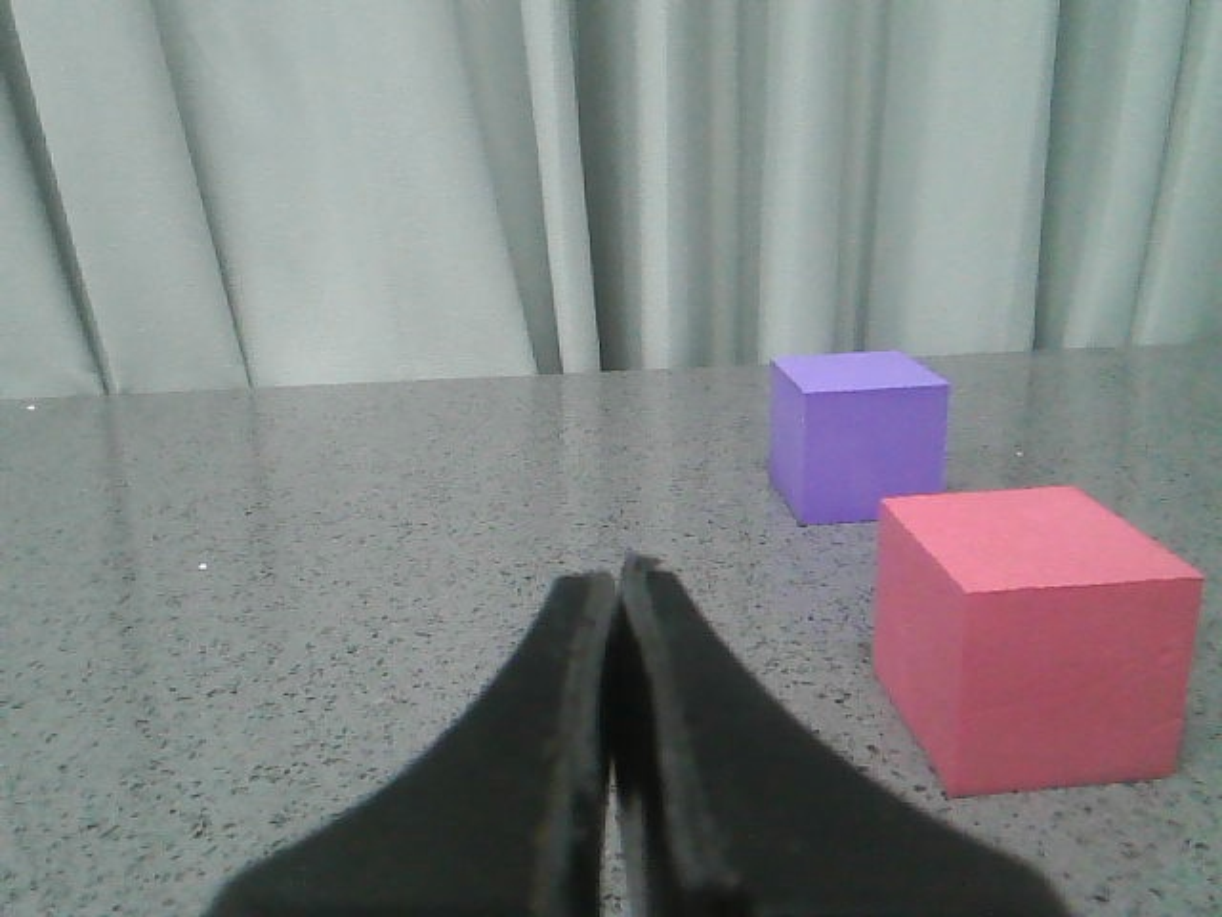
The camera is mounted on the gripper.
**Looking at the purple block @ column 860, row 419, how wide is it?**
approximately 77 mm

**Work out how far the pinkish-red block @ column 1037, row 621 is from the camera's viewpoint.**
approximately 228 mm

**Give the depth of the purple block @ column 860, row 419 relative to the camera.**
approximately 387 mm

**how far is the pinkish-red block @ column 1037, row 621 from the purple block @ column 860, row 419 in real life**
approximately 167 mm

